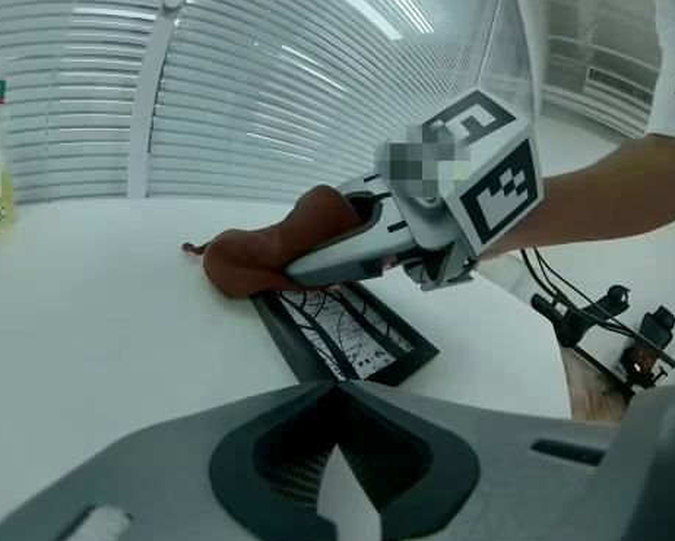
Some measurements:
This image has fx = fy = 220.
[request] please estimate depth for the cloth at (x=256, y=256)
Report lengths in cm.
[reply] Around 16.6 centimetres.
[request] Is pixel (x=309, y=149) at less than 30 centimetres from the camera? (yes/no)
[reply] no
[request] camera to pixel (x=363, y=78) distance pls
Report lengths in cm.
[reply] Roughly 45.4 centimetres from the viewpoint.
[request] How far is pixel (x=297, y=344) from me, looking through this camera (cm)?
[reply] Pixel (x=297, y=344) sits about 15.0 centimetres away.
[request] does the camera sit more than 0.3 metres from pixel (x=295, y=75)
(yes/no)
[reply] yes
